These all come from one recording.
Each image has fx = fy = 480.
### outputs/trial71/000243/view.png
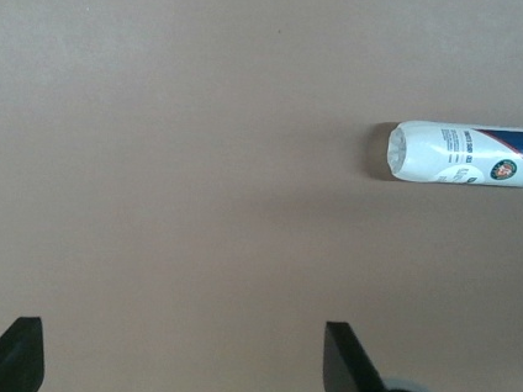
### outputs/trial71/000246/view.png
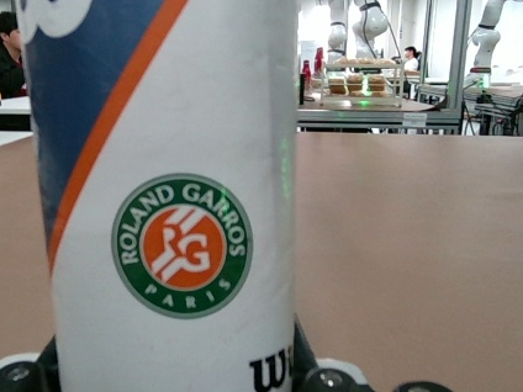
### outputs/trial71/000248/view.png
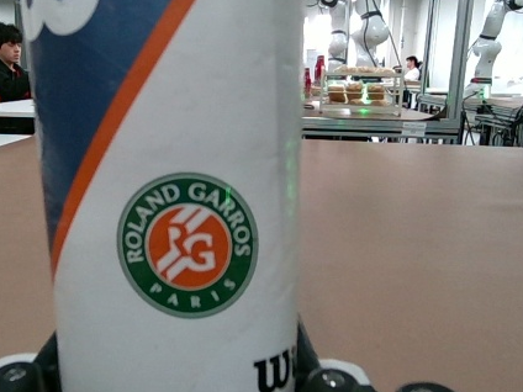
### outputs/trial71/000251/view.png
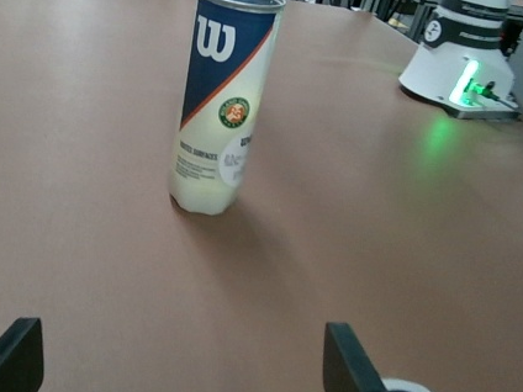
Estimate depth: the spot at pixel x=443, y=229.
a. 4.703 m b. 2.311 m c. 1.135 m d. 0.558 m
d

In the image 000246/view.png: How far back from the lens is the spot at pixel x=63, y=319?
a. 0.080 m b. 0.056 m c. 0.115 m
c

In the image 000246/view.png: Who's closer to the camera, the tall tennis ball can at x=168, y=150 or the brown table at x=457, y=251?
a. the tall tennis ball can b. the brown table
a

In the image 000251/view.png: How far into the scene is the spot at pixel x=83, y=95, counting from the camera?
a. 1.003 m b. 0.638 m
b

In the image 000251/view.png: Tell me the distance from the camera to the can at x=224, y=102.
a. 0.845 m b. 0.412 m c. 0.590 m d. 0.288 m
b

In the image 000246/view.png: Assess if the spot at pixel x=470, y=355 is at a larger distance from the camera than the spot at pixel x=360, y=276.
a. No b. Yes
a

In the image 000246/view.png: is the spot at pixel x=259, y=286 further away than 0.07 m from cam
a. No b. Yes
b

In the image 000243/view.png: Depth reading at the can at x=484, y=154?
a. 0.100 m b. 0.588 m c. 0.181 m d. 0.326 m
b

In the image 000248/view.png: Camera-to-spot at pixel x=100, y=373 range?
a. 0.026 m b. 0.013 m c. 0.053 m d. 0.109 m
d

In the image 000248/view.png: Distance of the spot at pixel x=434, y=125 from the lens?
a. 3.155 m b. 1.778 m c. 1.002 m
b

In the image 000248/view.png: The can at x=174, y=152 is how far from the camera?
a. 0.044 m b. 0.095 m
b

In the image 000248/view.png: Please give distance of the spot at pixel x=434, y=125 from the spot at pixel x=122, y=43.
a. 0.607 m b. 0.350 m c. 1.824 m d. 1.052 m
c

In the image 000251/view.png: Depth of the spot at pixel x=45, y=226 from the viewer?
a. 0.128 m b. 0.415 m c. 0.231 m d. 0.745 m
b

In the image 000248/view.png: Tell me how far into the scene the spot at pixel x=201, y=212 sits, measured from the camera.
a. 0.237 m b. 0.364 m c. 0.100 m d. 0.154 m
c

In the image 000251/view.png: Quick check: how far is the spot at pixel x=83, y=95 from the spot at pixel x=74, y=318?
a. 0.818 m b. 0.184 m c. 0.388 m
c

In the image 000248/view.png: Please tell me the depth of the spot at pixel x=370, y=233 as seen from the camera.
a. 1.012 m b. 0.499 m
b

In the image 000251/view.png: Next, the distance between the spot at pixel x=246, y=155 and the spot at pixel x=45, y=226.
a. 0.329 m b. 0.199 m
b

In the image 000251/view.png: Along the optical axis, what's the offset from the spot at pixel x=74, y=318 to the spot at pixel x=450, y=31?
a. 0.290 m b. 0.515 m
b

